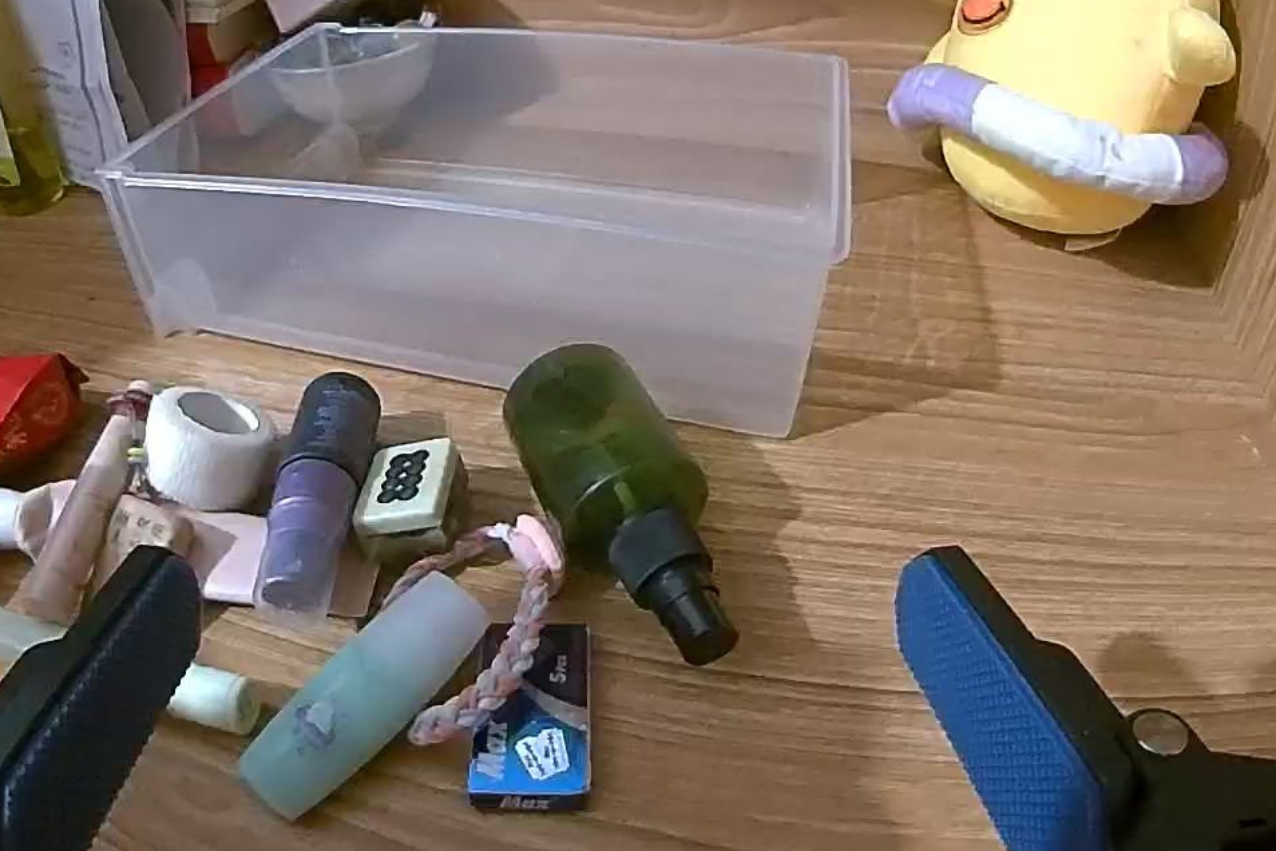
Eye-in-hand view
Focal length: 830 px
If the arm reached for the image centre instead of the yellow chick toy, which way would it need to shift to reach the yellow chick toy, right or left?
right

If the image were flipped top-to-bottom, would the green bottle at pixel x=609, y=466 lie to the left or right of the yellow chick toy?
left

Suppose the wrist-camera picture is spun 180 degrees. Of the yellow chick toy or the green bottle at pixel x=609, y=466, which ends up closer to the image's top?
the green bottle

